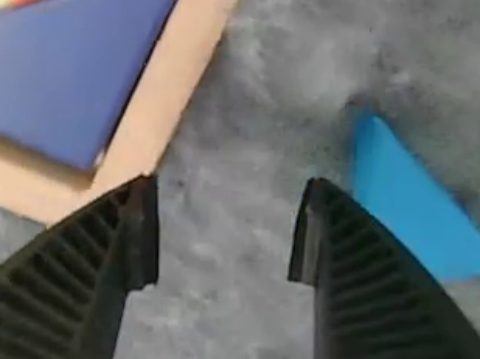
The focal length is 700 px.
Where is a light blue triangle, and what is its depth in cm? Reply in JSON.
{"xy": [413, 205], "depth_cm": 14.1}
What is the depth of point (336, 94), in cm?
14.0
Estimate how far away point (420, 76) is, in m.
0.14
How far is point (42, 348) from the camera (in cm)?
8.6
